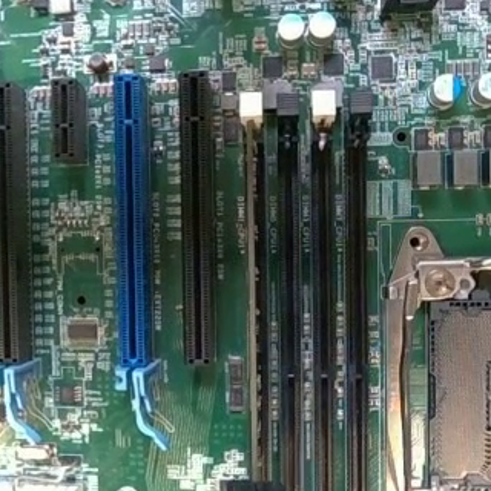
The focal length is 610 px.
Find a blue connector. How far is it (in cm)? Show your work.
Location: (13, 379)
Edges: (14, 366), (17, 434)
Size in the image = √((17 - 14)² + (434 - 366)²) = 68 px
Real size ≈ 2.1 cm
Depth = focal length · real size / size in the image = 610 · 2.1 / 68 = 18.8 cm
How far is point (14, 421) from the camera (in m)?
0.19
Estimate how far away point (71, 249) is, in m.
0.20
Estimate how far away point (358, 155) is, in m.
0.18
